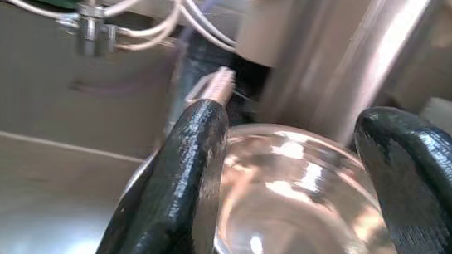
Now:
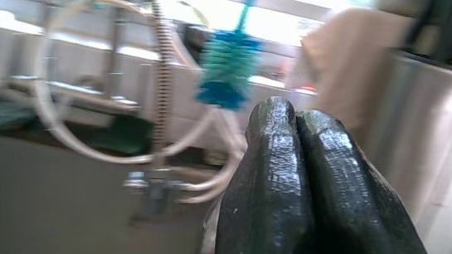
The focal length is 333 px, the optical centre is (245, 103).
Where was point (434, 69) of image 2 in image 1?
out of view
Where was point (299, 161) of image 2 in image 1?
on the gripper
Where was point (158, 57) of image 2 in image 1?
out of view
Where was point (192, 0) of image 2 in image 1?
out of view
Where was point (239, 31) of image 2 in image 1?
out of view
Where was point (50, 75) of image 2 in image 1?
out of view
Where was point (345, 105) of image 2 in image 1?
out of view
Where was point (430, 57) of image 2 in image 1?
out of view
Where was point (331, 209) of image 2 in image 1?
on the gripper
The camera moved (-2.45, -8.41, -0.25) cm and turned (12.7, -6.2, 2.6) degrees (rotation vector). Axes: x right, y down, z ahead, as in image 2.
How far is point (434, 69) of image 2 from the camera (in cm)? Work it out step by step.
In image 1: out of view, so can't triangulate
Estimated depth ≈ 24.1 cm
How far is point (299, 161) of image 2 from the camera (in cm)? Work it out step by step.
In image 1: it moves with the camera, so can't triangulate
Estimated depth ≈ 6.6 cm
